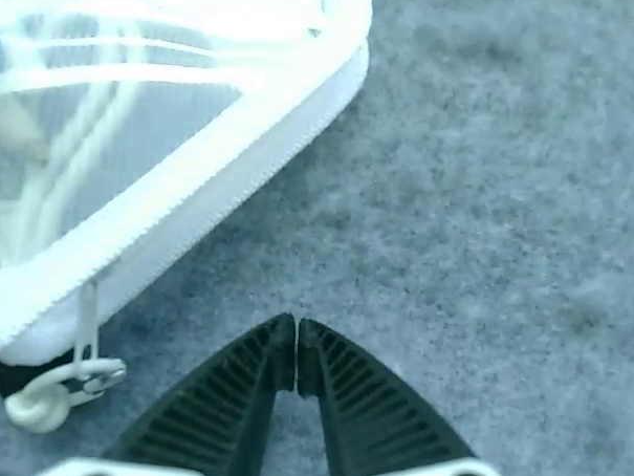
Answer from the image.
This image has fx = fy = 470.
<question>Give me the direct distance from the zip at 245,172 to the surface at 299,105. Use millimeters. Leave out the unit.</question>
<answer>21</answer>
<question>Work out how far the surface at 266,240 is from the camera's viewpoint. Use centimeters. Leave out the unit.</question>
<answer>13.7</answer>
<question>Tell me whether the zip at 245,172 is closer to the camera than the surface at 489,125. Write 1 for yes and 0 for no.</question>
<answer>1</answer>
